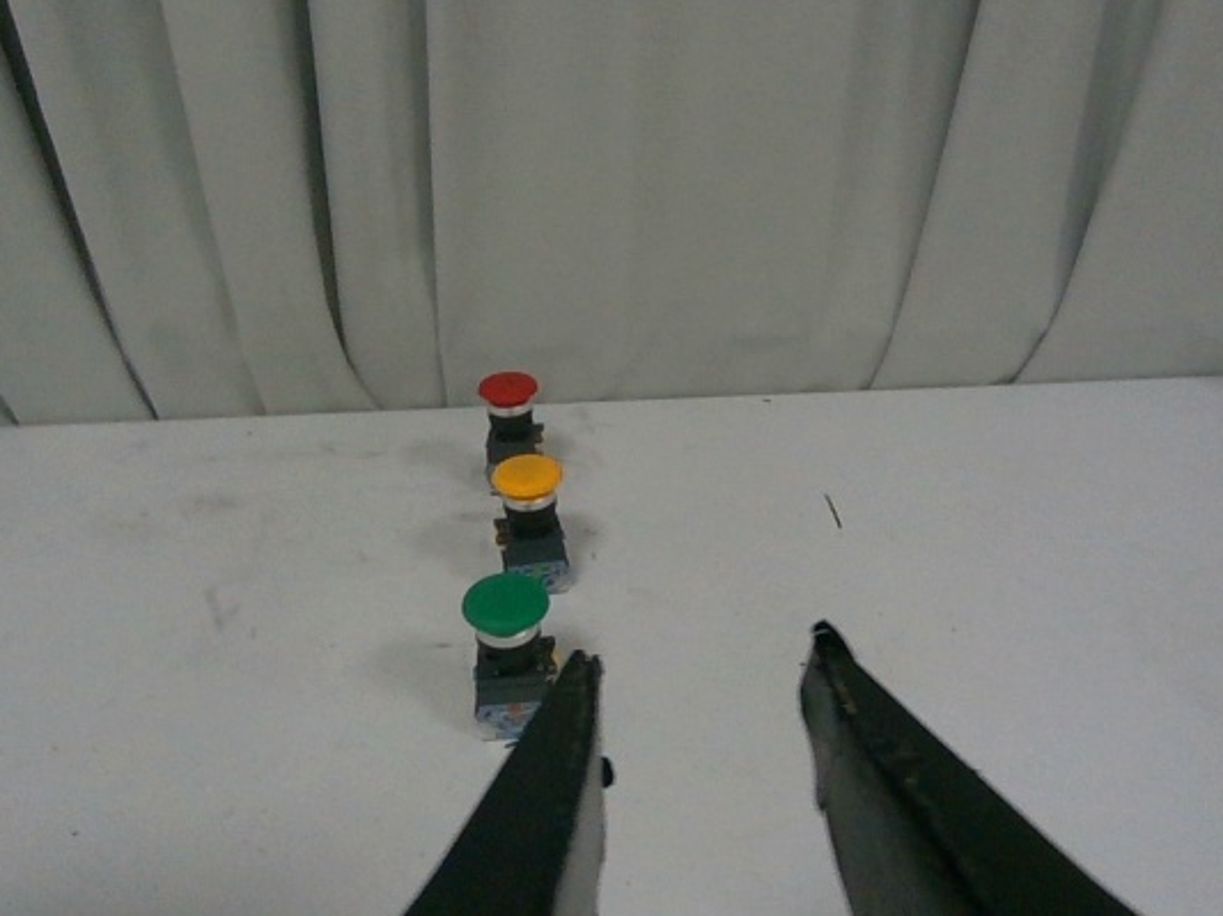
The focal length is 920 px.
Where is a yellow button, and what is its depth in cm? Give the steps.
Location: (526, 476)
Endpoints: (492, 477), (561, 477)
Span in the image = 561 − 492 = 69 px
Physical span ≈ 3.7 cm
Distance from the camera = focal length × physical span ÷ span in the image = 920 × 3.7 ÷ 69 = 49.3 cm
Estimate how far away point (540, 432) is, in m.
0.605
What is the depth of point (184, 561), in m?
0.563
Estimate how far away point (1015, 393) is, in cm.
72.0
